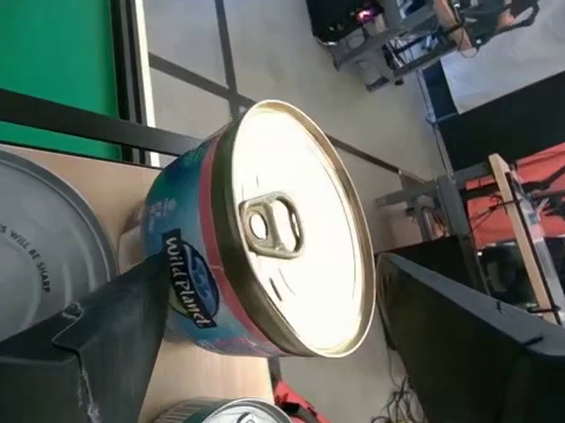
Estimate depth: the point at [270, 33].
About 237.0 cm.
Tell me how far into the scene the gold-topped can at [277, 235] sits, measured from the camera.
About 12.1 cm.
If I drew a straight line from the gold-topped can at [277, 235] to the point at [476, 201], how long would it be?
About 317.4 cm.
From the camera's point of view, is the point at [392, 262] more than 8 cm away?
Yes.
Out of the point at [217, 173] and the point at [397, 22], which is closer in?
The point at [217, 173].
Roughly how far is the point at [217, 173] from the point at [392, 262] in the actual scene?
About 5.4 cm.
From the camera's point of view, is the point at [441, 243] or the point at [476, 201] farther away?
The point at [476, 201].
